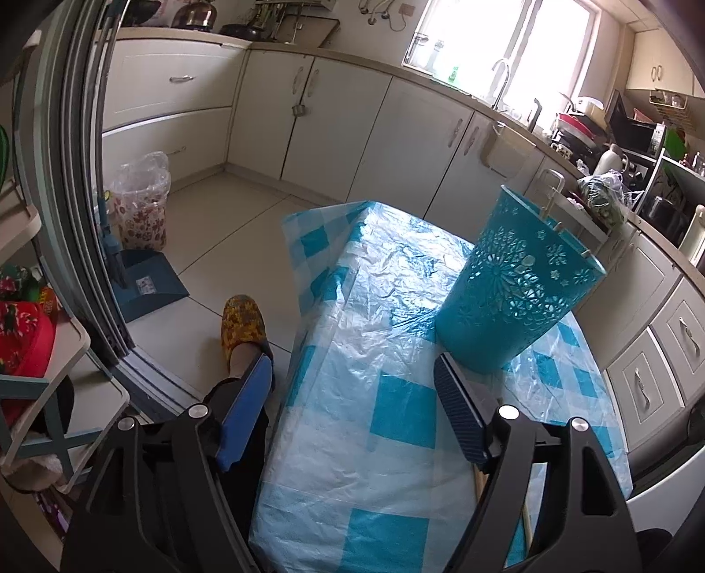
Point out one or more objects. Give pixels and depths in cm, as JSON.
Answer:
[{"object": "checked plastic-covered counter", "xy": [388, 352], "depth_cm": 23.3}, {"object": "teal perforated utensil holder", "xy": [520, 282], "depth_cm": 18.7}]

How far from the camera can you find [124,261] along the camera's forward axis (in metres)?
0.667

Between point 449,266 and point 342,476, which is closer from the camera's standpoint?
point 342,476

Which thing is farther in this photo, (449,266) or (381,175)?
(381,175)

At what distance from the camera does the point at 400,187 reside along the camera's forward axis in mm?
1199

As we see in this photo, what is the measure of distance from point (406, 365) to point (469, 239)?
1.190 metres

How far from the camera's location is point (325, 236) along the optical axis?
20.02 inches

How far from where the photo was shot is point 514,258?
0.614ft

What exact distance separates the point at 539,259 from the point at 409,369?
14.3 cm

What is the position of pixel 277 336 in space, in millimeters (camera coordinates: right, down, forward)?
(-204, 142, 739)

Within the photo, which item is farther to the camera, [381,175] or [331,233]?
[381,175]

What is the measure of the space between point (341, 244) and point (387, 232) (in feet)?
0.274

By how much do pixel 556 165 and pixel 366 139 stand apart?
901mm

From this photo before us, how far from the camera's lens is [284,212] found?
1236mm

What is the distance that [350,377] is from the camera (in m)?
0.200

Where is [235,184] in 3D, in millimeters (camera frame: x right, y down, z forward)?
(-616, -552, 1302)

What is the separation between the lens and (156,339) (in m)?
0.575

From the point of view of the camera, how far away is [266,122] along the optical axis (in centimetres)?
115.0
